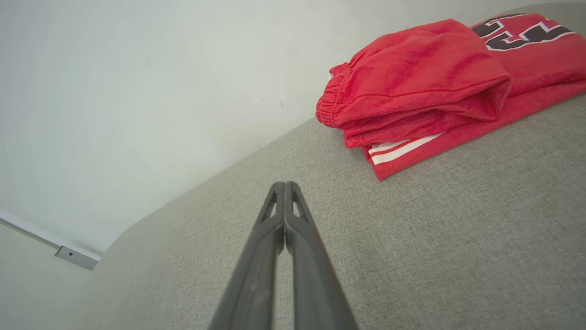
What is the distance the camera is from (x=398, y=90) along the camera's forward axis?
187 millimetres

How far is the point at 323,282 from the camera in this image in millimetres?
58

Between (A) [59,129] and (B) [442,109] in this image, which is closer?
(B) [442,109]

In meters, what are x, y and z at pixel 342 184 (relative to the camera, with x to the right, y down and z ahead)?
(0.052, 0.020, 0.228)

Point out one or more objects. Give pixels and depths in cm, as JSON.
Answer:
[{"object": "wall trim strip", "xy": [68, 256], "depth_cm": 83.6}, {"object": "garment", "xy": [439, 82], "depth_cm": 17.3}]

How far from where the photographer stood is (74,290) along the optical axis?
82.1 cm

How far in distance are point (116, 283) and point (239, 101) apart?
1.381ft

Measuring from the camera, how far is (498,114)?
0.17 m

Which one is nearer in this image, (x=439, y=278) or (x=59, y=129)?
(x=439, y=278)

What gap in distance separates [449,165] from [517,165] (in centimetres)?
4.1

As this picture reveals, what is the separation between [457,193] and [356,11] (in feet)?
1.30

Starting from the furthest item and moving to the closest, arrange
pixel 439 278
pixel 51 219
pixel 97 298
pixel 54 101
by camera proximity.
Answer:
pixel 51 219, pixel 54 101, pixel 97 298, pixel 439 278

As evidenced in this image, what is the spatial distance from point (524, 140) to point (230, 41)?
18.38 inches

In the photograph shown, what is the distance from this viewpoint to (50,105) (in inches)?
20.14

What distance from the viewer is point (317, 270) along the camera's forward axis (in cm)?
6.1

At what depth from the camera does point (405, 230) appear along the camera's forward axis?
0.17 metres

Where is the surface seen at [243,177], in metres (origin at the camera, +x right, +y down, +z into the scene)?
(-0.080, 0.020, 0.368)

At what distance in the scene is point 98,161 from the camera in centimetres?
61.9
